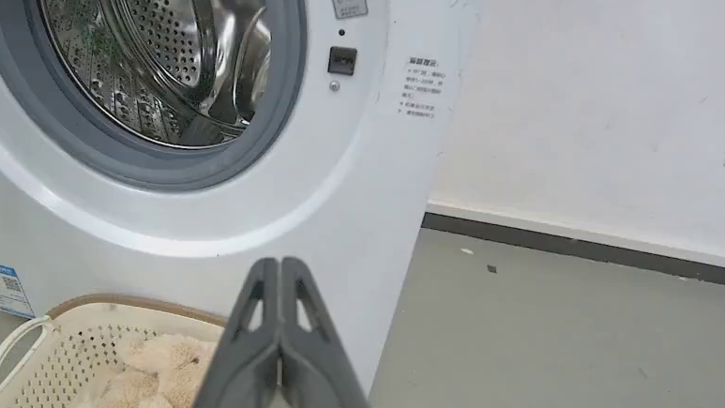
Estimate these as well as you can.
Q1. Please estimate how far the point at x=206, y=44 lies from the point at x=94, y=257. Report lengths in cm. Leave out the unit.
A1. 43.2

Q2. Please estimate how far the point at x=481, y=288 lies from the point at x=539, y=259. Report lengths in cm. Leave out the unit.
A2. 18.7

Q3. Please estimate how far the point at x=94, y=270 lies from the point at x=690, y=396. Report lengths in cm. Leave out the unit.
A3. 93.3

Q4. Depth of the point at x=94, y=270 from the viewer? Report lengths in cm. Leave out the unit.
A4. 55.2

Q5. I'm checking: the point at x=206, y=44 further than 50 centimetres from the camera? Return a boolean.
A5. true

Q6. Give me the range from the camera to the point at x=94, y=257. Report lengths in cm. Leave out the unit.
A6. 53.9

